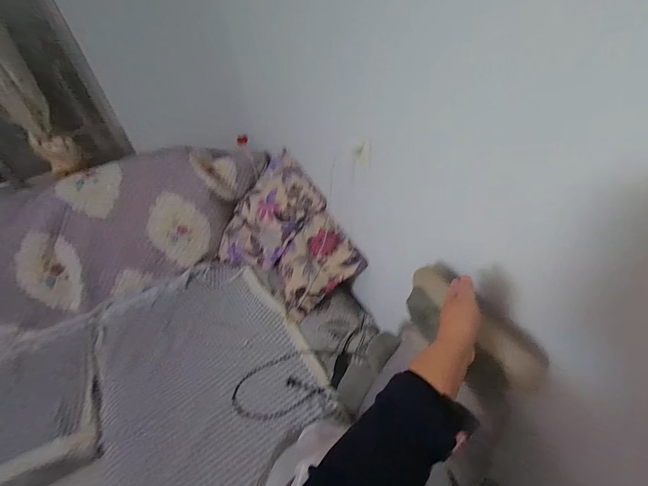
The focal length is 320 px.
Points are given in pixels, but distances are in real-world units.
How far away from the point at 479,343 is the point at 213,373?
1.110 meters

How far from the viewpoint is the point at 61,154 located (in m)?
1.329

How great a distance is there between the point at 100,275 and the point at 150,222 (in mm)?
401

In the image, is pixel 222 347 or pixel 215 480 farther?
pixel 222 347

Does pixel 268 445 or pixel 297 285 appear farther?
pixel 297 285

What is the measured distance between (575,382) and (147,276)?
74.68 inches

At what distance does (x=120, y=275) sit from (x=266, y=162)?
1.027m

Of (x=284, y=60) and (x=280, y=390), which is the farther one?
(x=284, y=60)

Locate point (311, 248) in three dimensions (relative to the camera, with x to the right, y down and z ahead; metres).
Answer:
(-0.050, 0.023, 1.297)

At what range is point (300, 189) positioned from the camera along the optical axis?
140.9 centimetres

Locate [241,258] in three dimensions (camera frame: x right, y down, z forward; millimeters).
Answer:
(-429, 78, 1643)

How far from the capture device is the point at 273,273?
150.3 centimetres

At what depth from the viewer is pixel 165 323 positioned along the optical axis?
61.85 inches

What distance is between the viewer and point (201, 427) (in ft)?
3.841

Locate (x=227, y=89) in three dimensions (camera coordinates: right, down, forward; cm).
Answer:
(-52.3, -83.2, 171.1)

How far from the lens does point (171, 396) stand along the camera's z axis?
1326 mm

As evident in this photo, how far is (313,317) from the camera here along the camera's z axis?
132.3cm

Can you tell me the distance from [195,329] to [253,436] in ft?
2.069

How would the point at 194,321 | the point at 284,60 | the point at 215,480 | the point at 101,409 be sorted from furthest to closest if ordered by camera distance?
the point at 284,60, the point at 194,321, the point at 101,409, the point at 215,480

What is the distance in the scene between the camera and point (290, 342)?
4.251 feet

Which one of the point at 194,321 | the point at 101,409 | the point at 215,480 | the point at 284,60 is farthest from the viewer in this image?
the point at 284,60

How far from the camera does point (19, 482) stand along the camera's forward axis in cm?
114.8

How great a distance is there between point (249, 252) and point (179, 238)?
41.0 cm
